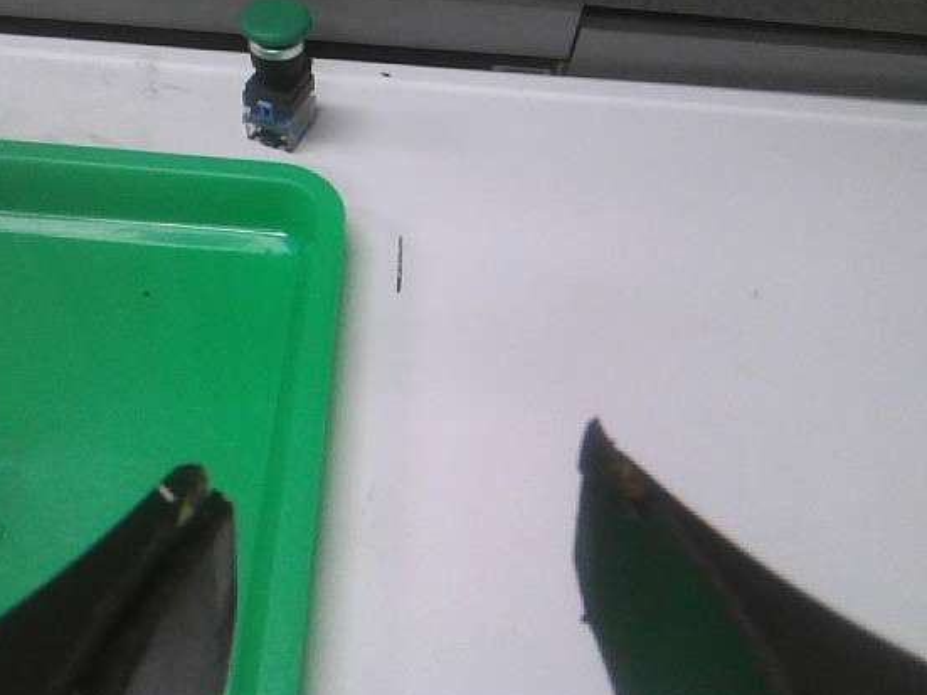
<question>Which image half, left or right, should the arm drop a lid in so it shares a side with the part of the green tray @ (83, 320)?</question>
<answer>left</answer>
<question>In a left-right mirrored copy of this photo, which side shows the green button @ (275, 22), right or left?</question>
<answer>right</answer>
